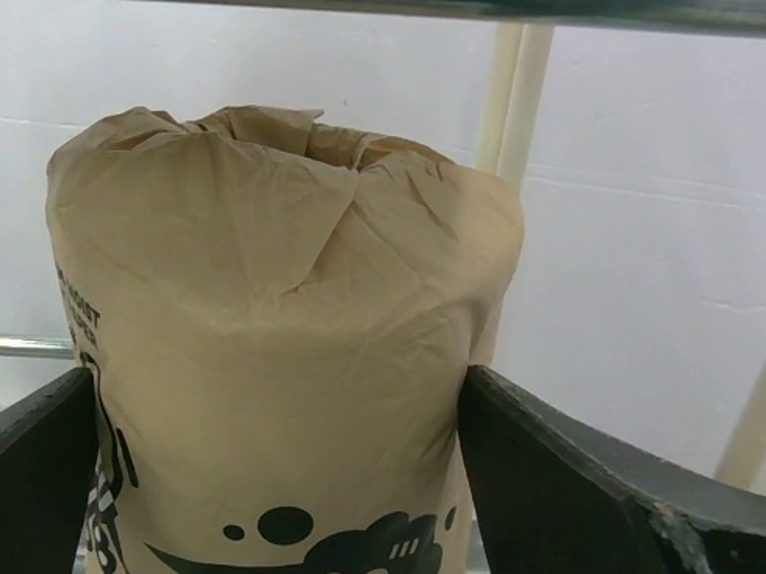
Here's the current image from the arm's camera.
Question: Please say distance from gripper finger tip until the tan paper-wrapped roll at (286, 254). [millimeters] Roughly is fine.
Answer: 49

